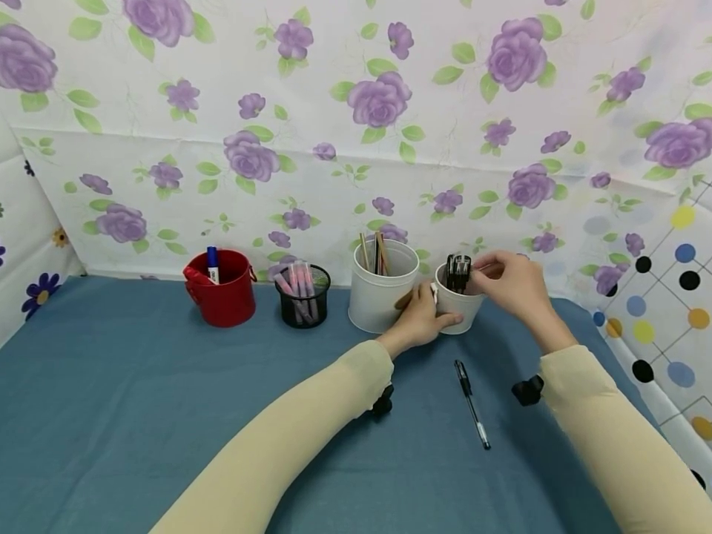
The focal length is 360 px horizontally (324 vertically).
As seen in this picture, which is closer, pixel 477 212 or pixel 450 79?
pixel 450 79

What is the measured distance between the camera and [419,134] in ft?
1.787

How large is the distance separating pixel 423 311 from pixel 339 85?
38.1 cm

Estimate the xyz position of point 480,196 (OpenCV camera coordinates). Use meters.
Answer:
(0.211, -0.132, 0.608)

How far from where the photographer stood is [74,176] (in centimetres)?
55.9

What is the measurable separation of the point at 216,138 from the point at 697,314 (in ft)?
2.438

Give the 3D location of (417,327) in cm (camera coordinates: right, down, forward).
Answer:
(9.0, 9.8, 52.6)

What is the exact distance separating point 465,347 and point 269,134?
49.9cm

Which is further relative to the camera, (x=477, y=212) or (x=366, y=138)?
(x=477, y=212)

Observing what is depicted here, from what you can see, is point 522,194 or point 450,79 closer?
point 450,79

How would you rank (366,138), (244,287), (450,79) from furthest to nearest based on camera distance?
(244,287) → (366,138) → (450,79)

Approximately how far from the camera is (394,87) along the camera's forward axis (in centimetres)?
50.5

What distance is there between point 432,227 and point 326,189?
0.201 meters

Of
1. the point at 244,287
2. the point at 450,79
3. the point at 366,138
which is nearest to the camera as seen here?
the point at 450,79

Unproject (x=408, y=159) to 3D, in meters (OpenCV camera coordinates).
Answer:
(0.082, -0.187, 0.568)

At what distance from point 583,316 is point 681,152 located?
1.196 feet

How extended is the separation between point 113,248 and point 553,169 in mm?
763

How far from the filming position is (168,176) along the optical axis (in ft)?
1.871

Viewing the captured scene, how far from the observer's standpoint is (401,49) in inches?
18.71

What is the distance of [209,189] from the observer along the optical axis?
1.933 feet

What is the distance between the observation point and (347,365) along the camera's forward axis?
1.482ft

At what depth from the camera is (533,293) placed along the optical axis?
0.465 m

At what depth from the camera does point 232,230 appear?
2.106 ft
